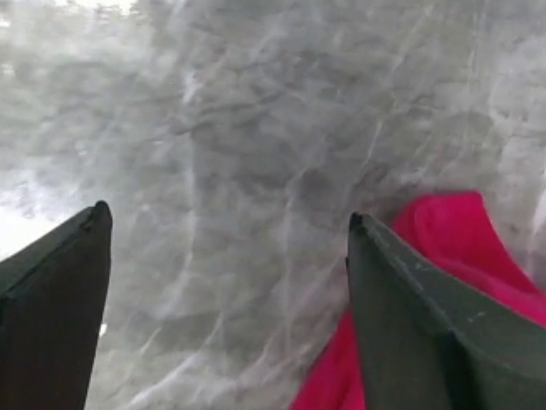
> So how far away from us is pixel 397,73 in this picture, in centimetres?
21.4 centimetres
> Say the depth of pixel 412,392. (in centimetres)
9.4 centimetres
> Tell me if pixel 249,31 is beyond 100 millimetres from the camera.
yes
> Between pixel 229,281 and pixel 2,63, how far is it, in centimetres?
10.2 centimetres
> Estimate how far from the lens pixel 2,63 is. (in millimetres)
197 millimetres
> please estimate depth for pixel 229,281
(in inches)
9.0 inches
